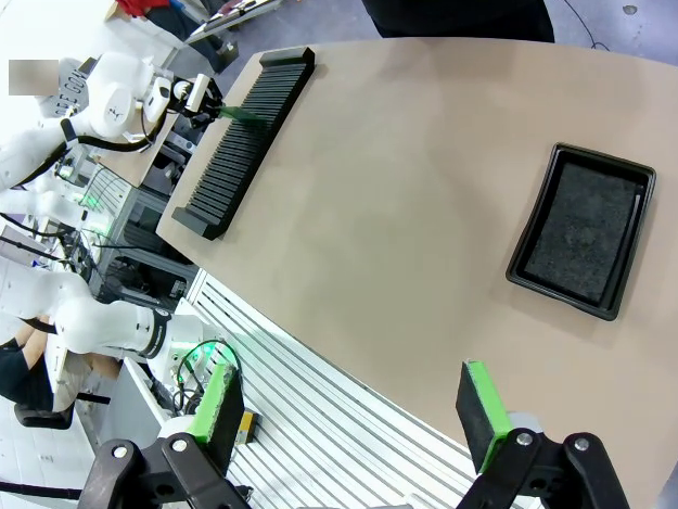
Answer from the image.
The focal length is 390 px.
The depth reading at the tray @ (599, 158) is 392 millimetres.
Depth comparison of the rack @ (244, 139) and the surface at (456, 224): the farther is the rack @ (244, 139).
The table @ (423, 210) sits 548 millimetres from the camera.
